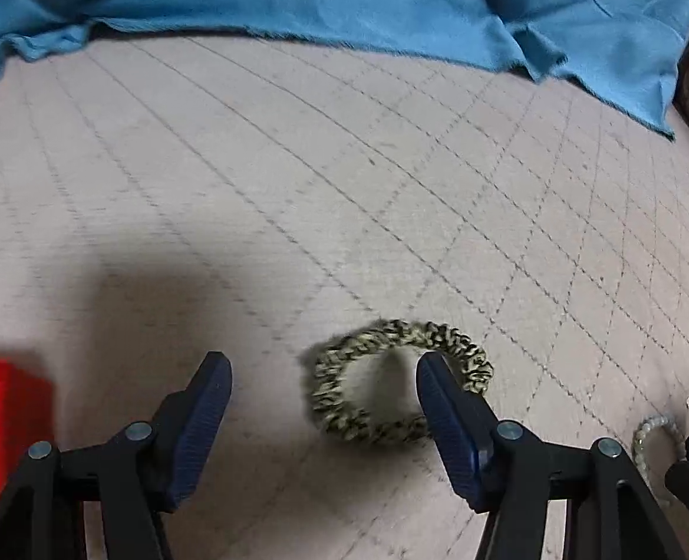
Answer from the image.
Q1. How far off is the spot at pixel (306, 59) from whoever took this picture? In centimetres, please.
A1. 20.8 centimetres

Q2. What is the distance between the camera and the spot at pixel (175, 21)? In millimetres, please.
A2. 210 millimetres

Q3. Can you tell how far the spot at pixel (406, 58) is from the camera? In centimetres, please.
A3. 22.5 centimetres

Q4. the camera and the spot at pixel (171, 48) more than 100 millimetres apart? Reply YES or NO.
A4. YES

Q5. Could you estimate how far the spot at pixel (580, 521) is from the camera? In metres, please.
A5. 0.054 metres

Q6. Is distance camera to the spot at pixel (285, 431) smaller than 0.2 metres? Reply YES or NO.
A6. YES

